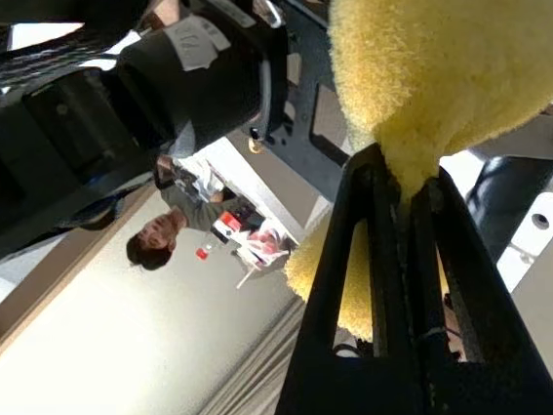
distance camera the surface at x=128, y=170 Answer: 382 millimeters.
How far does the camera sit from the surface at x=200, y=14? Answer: 430 millimeters.
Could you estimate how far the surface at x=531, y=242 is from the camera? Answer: 337 millimeters.
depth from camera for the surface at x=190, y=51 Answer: 407 millimeters.
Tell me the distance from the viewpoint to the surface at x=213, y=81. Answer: 410 millimeters.
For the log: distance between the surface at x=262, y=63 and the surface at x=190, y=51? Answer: 49 millimeters.
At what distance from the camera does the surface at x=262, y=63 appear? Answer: 424 millimeters.
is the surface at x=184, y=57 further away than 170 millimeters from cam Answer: Yep.
